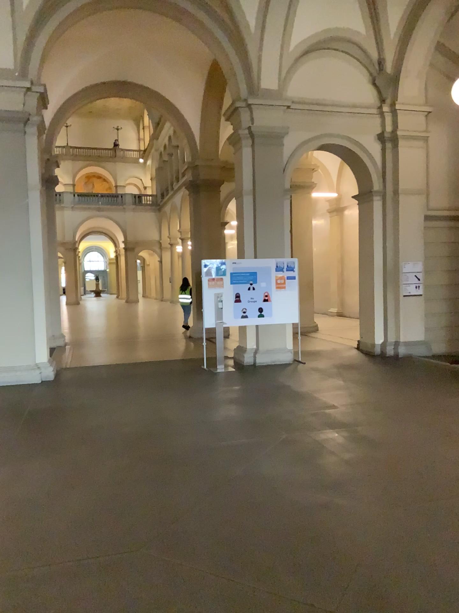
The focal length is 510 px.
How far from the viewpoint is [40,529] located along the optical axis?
10.6 ft

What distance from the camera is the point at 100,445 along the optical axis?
15.8 ft

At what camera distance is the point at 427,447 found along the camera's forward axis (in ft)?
14.8

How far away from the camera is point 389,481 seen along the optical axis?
3.82 metres

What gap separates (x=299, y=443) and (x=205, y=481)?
46.1 inches

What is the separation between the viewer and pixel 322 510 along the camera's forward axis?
339 cm

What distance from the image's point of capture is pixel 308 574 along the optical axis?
8.72 ft

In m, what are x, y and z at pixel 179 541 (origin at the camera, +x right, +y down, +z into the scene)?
(-0.29, 1.44, 3.03)

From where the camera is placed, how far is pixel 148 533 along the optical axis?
312cm

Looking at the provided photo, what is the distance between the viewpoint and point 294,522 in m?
3.24

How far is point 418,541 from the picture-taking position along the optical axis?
2969 mm

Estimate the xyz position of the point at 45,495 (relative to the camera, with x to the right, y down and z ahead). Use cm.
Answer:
(-134, 143, 371)

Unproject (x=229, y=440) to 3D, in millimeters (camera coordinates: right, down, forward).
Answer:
(10, 1350, 4879)

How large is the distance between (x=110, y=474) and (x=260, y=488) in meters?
1.24
